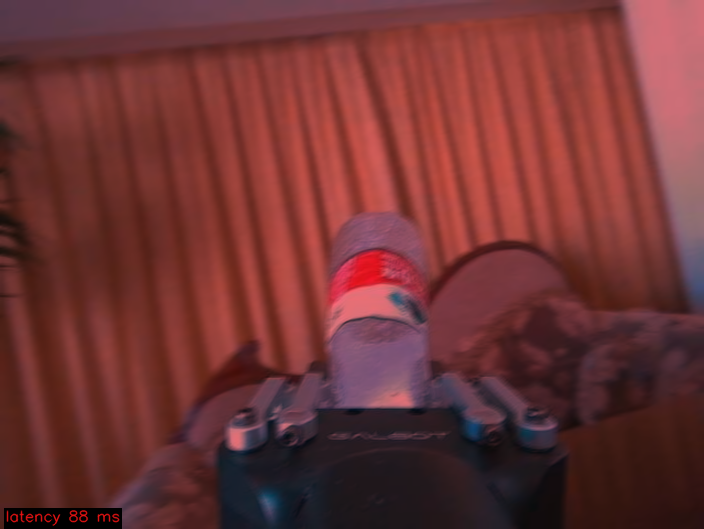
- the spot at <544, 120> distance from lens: 2.52 metres
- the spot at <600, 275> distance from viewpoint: 2.51 metres
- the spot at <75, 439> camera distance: 1.99 metres
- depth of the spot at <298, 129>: 2.25 metres
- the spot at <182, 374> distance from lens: 2.11 metres
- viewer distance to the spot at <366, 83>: 2.31 metres
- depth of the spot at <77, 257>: 2.04 metres
